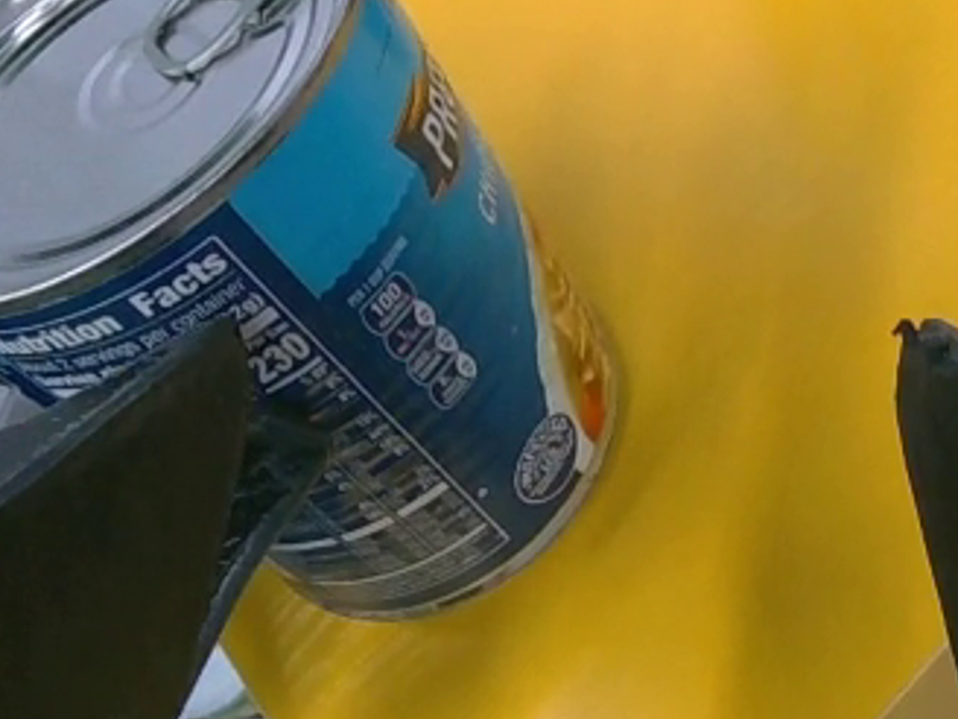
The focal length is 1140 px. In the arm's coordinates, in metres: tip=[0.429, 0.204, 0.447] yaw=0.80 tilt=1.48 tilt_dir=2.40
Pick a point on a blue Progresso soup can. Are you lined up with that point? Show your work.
Blue Progresso soup can: pixel (202, 121)
Spot straight below the gripper: (725, 549)
Error right in the picture ≈ -0.039 m
Error up in the picture ≈ 0.027 m
Picture right, in the arm's axes = (cos(yaw), sin(yaw)) = (cos(0.80), sin(0.80)) = (0.697, 0.717)
Picture up, in the arm's axes = (-sin(yaw), cos(yaw)) = (-0.717, 0.697)
Move = error right · picture right + error up · picture up = -0.039 · (0.697, 0.717) + 0.027 · (-0.717, 0.697) = (-0.047, -0.009) m
New position = tip + move = (0.429, 0.204) + (-0.047, -0.009) = (0.382, 0.195) m
Distance to move = √((-0.047)² + (-0.009)²) = 0.048 m
Lined up (within 0.02 m)? 0.048 ≥ 0.02, so no
